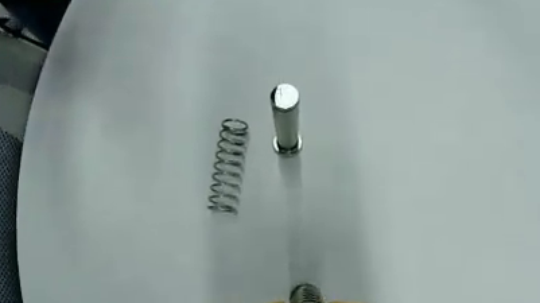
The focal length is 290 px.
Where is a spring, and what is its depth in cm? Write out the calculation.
Position in the image: (230, 151)
Edges: (221, 212), (235, 118)
Apparent size = √((235 - 221)² + (212 - 118)²) = 95 px
Real size ≈ 5.6 cm
Distance = focal length · real size / apparent size = 290 · 5.6 / 95 = 17.1 cm
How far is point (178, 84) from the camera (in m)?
0.17
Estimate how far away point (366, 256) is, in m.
0.15
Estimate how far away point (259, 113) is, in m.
0.17
